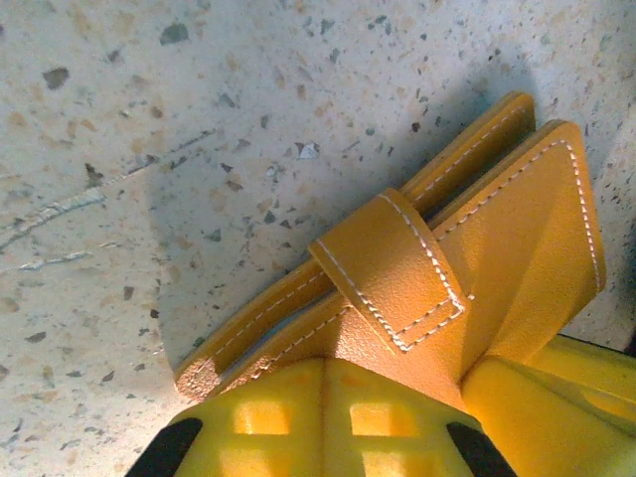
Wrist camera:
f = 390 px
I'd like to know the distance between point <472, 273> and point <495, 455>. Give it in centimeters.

~4.3cm

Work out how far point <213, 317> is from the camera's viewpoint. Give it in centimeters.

~8.5cm

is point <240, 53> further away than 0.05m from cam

yes

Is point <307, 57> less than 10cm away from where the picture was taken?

yes

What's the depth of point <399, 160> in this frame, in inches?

~3.6in

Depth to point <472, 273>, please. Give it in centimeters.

~9.0cm

